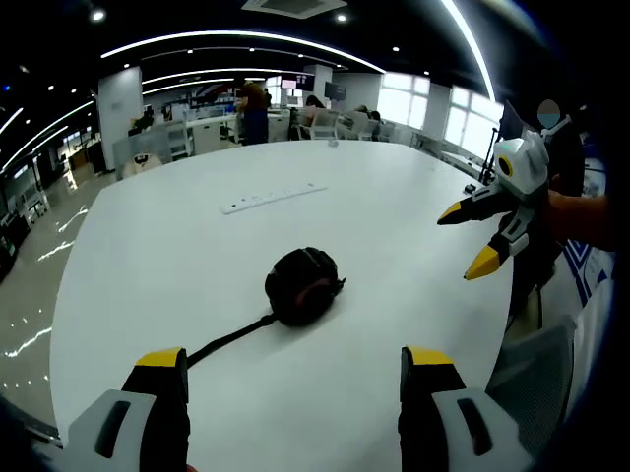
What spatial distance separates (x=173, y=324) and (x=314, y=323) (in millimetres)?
187

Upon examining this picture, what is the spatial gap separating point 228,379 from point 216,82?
7.23 meters

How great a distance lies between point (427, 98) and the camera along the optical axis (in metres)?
3.47

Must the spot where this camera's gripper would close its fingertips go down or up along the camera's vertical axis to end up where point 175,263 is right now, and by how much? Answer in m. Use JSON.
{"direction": "up", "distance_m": 0.035}

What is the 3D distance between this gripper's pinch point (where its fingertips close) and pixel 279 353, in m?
0.12

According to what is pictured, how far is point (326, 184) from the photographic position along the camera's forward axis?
1.931 ft

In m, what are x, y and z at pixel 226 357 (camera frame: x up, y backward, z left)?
(-0.125, -0.207, 0.087)

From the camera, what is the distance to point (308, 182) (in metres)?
0.59

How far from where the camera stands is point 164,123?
1867 mm

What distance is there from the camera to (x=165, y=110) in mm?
3677

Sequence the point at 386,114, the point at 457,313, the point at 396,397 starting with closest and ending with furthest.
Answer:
the point at 396,397
the point at 457,313
the point at 386,114

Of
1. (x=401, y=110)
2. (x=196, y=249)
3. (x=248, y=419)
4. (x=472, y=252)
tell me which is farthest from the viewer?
(x=401, y=110)

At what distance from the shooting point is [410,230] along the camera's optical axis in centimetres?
44.1

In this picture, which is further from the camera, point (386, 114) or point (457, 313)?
point (386, 114)

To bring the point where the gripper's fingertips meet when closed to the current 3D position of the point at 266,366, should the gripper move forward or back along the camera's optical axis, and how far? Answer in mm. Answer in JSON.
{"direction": "forward", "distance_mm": 89}

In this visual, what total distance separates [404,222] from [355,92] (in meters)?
6.86

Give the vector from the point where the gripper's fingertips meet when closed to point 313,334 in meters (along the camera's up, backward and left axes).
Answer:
(-0.046, -0.124, -0.010)

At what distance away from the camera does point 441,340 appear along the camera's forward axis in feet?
0.75

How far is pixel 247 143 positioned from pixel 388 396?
313.8 cm

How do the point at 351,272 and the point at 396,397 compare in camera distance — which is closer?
the point at 396,397

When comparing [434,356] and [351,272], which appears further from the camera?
[351,272]

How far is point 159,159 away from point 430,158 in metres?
2.04

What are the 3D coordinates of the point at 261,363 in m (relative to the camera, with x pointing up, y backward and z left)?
(-0.128, -0.207, 0.046)

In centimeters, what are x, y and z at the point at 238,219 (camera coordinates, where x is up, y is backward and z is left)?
(6.1, -41.5, 13.1)

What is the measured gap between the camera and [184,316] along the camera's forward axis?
0.24m

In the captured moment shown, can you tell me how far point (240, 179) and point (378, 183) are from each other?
44.8cm

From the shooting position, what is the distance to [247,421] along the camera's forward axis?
0.500ft
